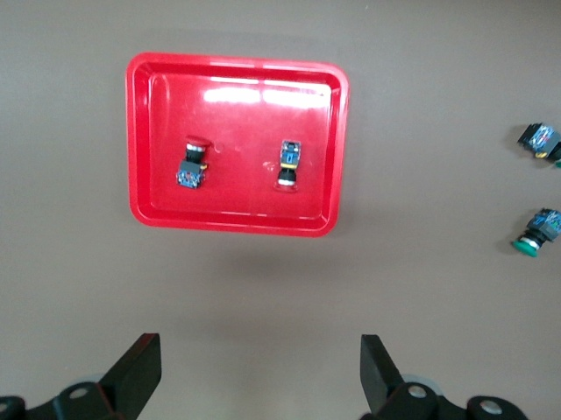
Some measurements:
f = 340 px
Is it more than 1 metre from the camera to the spot at pixel (x=81, y=257)? no
Estimate the distance that separates the spot at pixel (x=251, y=63) and the spot at pixel (x=168, y=379). Report lengths in metres. 0.580
Camera distance of the spot at pixel (x=291, y=346) (metres)? 0.620
What's the distance to the spot at pixel (x=393, y=59) from the camera position (metres)? 0.515
Taking 1.4 metres as the threshold, is the spot at pixel (x=168, y=379) beyond it from the camera? no
Based on this photo, what's the distance between the spot at pixel (x=393, y=59) and the spot at pixel (x=81, y=257) (metres)? 0.612
